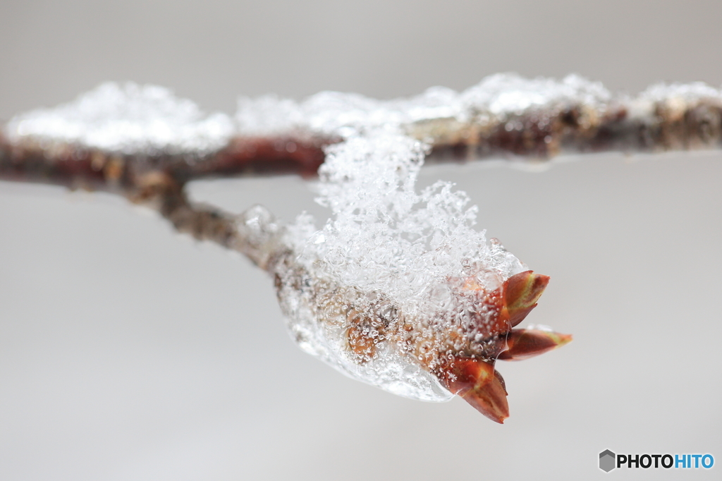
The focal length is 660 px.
What is the longest measurement of the cluster of buds? [mm]
=> 18mm.
distance the reddish brown bud seen at 479,386 and the cluster of buds seen at 425,335
[mm]
=> 5mm.
